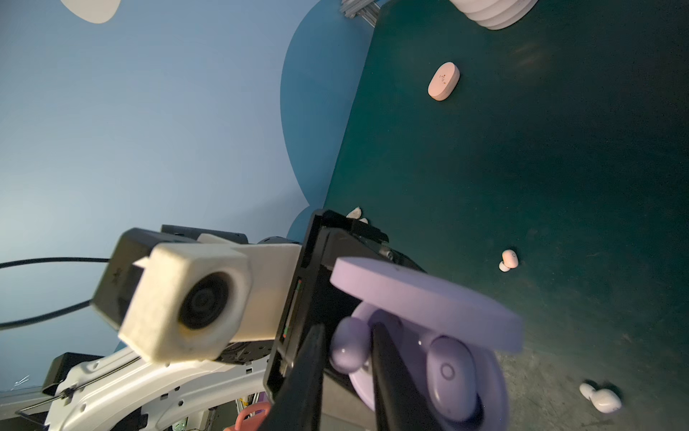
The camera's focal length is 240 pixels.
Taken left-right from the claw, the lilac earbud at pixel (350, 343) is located 0.2 cm to the right.
